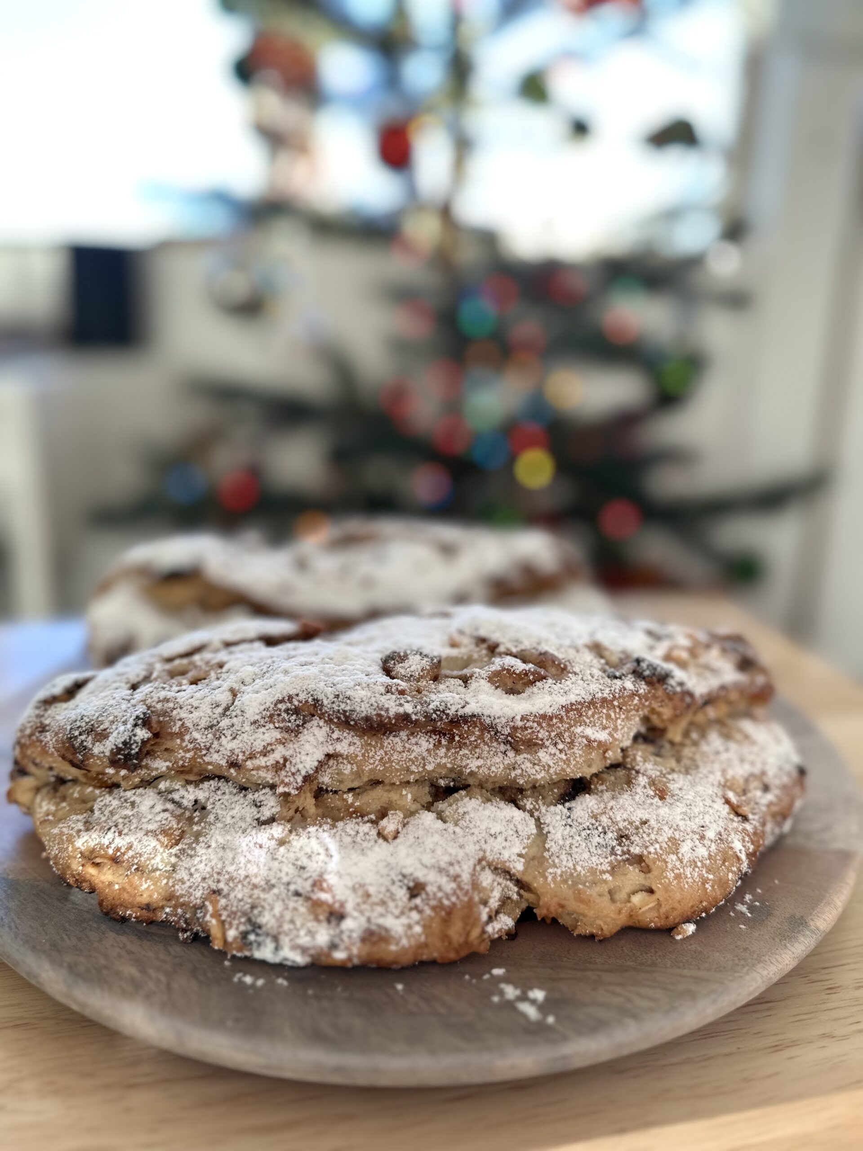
### How much distance lies between the powdered sugar dusted stollen at (432, 851) and the spot at (79, 761), point to point, in centimeters?
~11.7 cm

### How far does the powdered sugar dusted stollen at (432, 851) lie from the point of view of this shot, in centimeters?
~38.3 cm

### From where this photo was taken, how far away is the spot at (79, 761), in centimeters?
~40.0 cm

